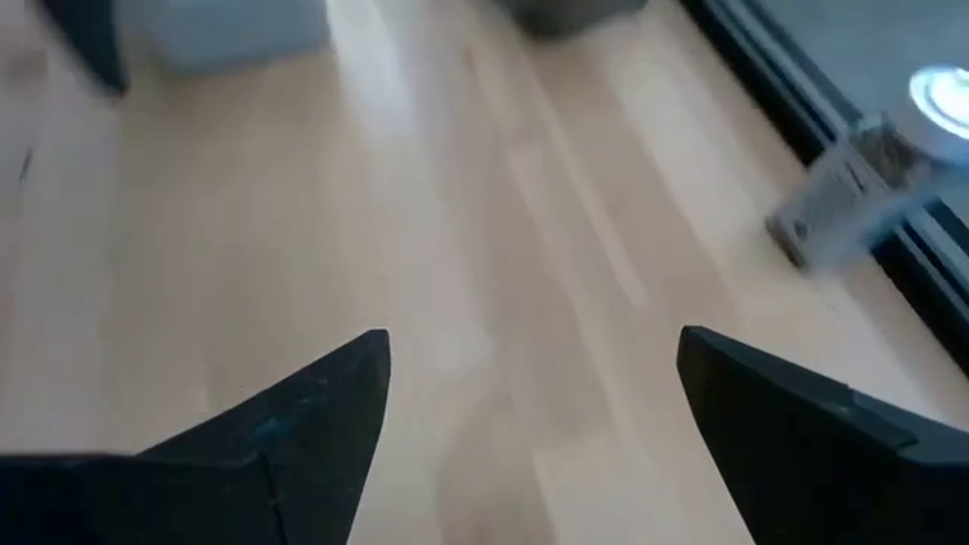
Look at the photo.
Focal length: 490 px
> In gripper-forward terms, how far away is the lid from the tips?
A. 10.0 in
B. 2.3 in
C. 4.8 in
C.
